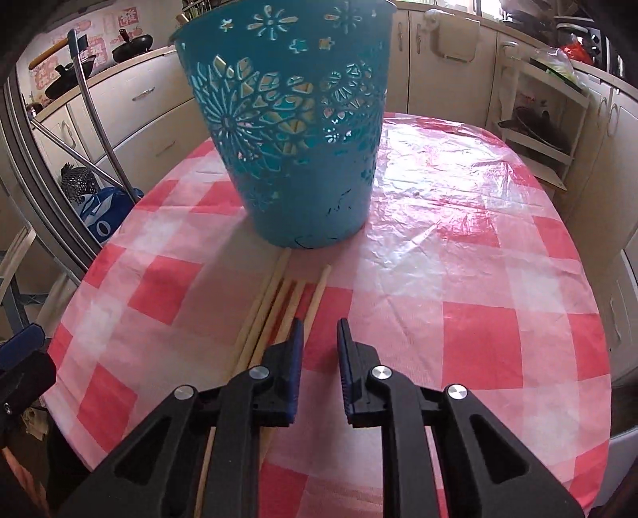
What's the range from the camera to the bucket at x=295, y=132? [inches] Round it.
4
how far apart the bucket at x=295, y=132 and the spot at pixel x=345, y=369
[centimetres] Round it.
10
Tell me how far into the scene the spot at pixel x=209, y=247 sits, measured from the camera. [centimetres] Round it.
19
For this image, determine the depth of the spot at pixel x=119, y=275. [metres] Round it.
0.17
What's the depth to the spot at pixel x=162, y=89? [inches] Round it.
31
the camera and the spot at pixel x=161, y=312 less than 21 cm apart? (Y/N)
Y
